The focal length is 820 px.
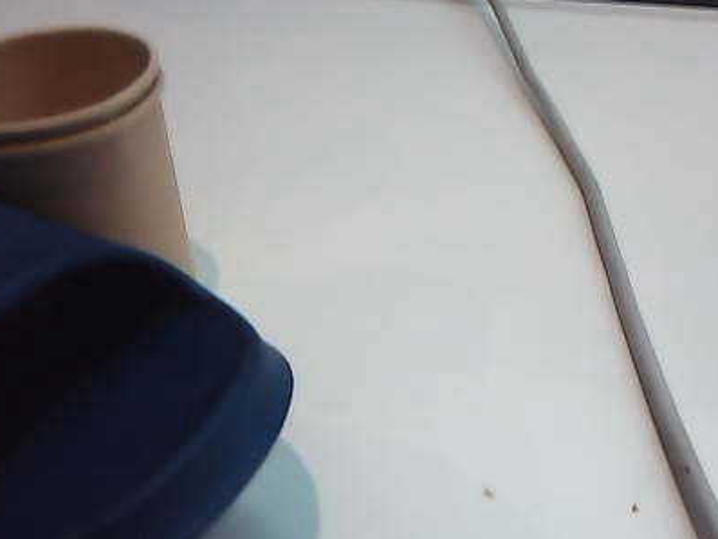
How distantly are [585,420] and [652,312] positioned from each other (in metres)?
0.06

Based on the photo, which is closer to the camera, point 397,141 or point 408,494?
point 408,494

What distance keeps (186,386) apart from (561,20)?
0.41m

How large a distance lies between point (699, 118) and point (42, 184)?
305 millimetres

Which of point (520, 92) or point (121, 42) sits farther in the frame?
point (520, 92)

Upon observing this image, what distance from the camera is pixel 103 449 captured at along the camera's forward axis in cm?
19.1

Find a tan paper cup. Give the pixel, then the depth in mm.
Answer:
(51, 136), 238 mm

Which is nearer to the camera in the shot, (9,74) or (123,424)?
(123,424)

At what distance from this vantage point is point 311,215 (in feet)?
1.22

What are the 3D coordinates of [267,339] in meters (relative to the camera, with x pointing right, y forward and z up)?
(-0.033, 0.307, -0.026)

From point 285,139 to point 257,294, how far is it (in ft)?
0.41

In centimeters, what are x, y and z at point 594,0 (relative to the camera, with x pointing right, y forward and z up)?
(15.5, 53.8, 17.7)

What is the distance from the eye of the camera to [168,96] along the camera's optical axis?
1.604 ft

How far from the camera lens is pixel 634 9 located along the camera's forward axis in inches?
20.42

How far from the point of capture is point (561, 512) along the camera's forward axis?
0.749 feet

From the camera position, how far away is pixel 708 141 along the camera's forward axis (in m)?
0.38

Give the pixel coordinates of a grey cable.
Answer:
[637, 352]

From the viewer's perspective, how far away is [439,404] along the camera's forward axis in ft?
0.88

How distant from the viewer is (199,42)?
1.808 feet
